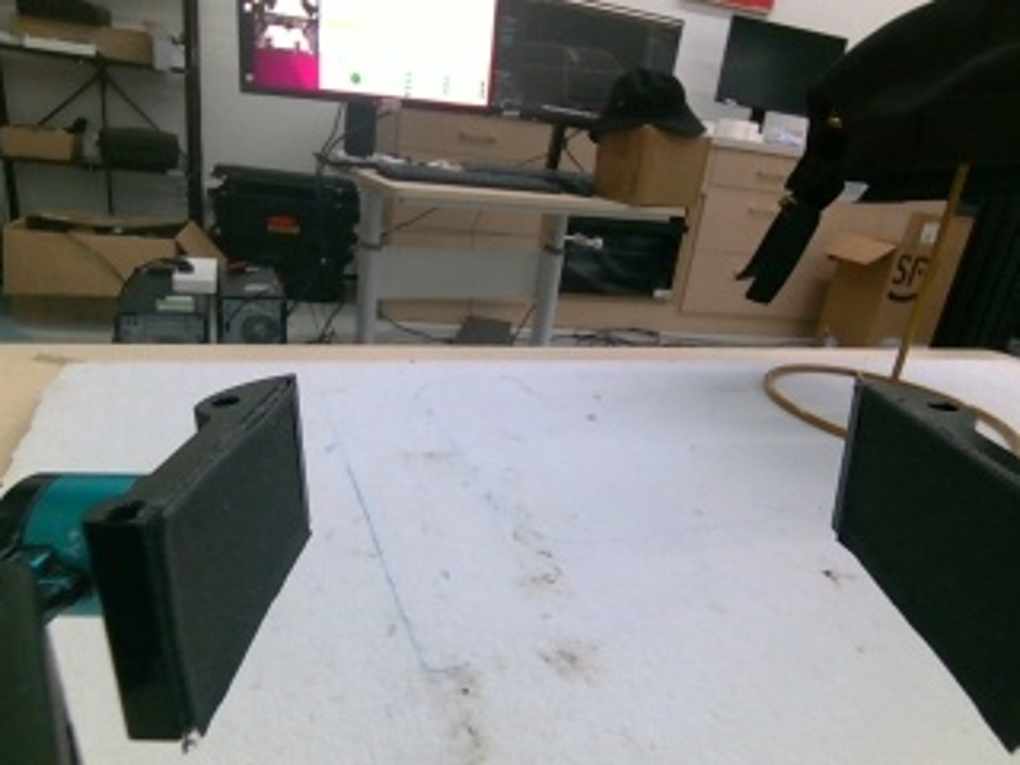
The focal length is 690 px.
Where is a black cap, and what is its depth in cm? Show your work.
Pixel: (645, 103)
Edge pixels: (645, 68), (646, 122)
Apparent size = sqrt((646 - 645)**2 + (122 - 68)**2) = 54 px
Actual size ~ 12.9 cm
Depth = focal length * actual size / apparent size = 690 * 12.9 / 54 = 164.8 cm
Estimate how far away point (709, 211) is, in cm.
290.2
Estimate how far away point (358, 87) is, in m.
1.609
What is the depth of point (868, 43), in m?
0.393
